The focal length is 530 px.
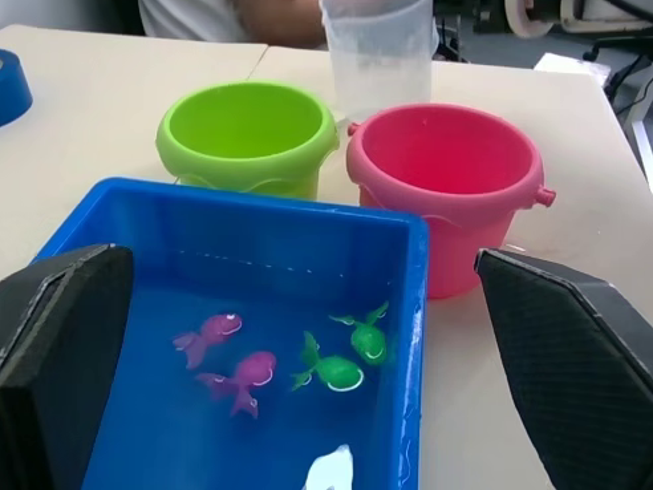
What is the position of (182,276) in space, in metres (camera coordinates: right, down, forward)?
(-0.093, 0.020, 0.332)

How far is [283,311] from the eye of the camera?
321 millimetres

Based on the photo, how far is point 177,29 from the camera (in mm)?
911

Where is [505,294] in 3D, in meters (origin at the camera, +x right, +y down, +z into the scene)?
(0.031, 0.009, 0.094)

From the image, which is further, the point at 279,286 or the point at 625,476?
the point at 279,286

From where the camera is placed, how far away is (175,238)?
31.8 centimetres

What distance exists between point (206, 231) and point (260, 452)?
12.8cm

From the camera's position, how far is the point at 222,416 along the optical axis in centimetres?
27.0

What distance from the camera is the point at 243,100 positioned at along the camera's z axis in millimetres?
388

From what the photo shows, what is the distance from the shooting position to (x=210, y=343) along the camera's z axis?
0.307 meters

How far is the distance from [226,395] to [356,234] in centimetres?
11.2

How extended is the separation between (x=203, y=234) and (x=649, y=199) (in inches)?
15.02

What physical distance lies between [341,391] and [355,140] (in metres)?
0.156

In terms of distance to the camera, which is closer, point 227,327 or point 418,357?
point 418,357

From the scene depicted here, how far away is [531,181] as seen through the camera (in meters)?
0.308

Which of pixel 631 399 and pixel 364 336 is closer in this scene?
pixel 631 399

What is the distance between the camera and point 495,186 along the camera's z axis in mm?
364

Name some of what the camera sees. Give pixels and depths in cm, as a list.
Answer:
- cup [378,33]: 41.3 cm
- toy fish [255,369]: 29.2 cm
